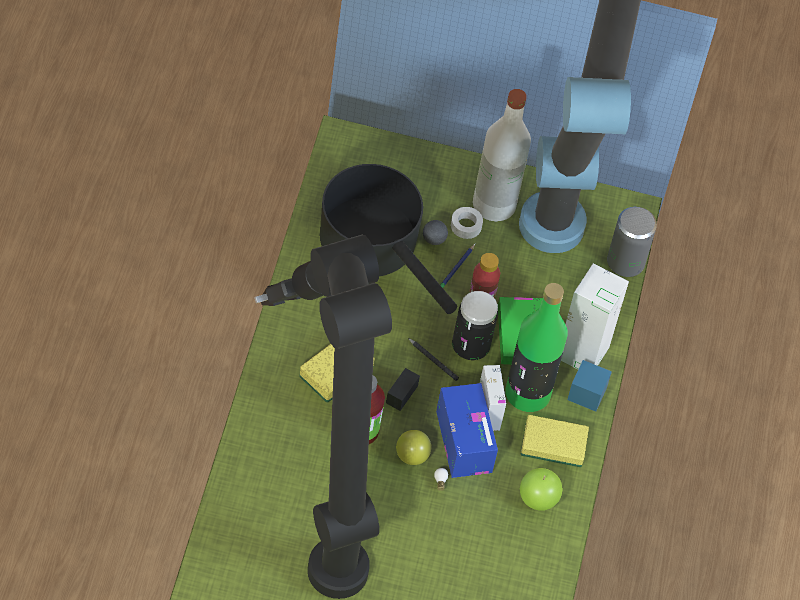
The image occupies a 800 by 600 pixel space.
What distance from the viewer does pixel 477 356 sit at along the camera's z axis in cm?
448.7

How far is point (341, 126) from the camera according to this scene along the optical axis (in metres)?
4.745

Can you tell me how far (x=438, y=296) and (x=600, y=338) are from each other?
0.893ft

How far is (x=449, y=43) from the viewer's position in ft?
15.452

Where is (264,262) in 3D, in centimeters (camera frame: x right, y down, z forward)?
(-28.2, -7.8, 563.9)

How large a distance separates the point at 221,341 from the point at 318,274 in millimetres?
1589

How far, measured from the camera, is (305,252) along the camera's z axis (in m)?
4.589

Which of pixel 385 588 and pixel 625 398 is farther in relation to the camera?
pixel 625 398

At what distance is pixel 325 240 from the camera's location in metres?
4.564

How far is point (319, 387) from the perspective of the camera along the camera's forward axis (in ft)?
14.484

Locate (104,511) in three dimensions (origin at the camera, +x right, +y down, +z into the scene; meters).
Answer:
(-0.575, 0.411, 5.278)

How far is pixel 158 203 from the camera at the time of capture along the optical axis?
569.6 centimetres

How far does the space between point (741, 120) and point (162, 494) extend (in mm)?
1586

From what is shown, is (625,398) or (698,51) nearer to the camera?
(698,51)

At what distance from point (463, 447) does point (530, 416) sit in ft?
0.516

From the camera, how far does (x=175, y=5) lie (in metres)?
5.997

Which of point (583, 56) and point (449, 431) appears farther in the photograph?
point (583, 56)
